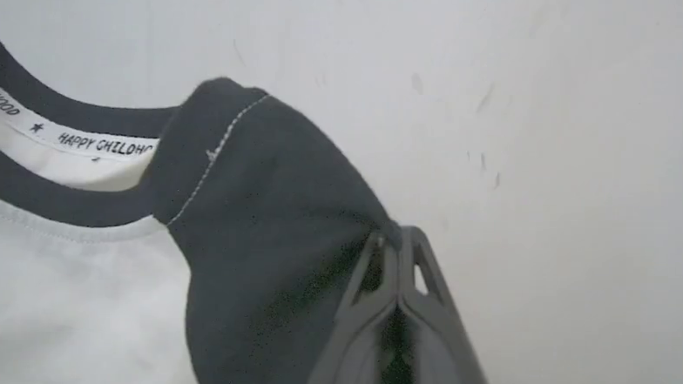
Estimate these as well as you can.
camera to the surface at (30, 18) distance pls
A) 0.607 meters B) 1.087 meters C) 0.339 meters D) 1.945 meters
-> A
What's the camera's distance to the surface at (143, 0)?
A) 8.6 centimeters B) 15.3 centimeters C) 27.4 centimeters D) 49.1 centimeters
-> D
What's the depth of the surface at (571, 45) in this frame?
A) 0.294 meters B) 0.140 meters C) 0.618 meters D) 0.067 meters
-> A
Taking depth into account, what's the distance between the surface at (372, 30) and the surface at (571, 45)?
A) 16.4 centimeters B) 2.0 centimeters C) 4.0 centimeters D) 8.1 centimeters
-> A
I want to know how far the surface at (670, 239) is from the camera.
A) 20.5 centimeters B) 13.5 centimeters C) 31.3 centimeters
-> C
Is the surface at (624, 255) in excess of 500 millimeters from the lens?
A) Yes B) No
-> B
